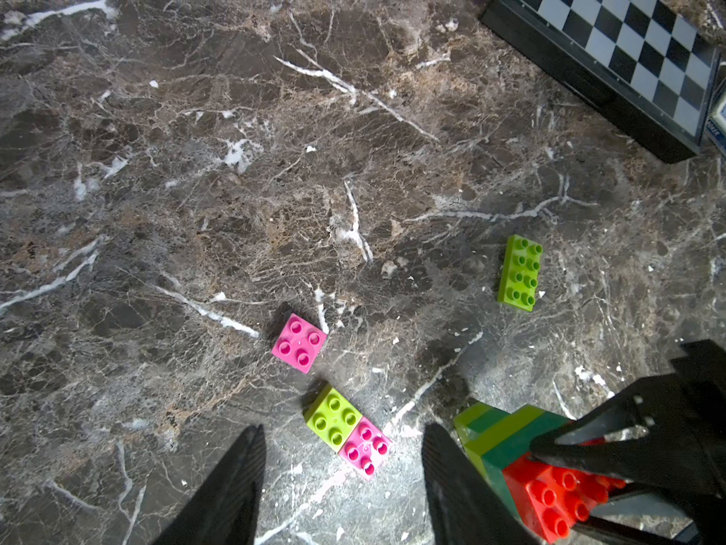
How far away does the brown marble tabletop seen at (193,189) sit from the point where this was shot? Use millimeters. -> 236 millimeters
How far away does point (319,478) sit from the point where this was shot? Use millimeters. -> 241 millimeters
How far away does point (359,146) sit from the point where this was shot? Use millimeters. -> 282 millimeters
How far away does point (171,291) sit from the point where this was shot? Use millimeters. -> 223 millimeters
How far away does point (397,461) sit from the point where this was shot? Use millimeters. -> 261 millimeters
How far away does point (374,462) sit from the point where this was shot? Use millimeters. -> 235 millimeters
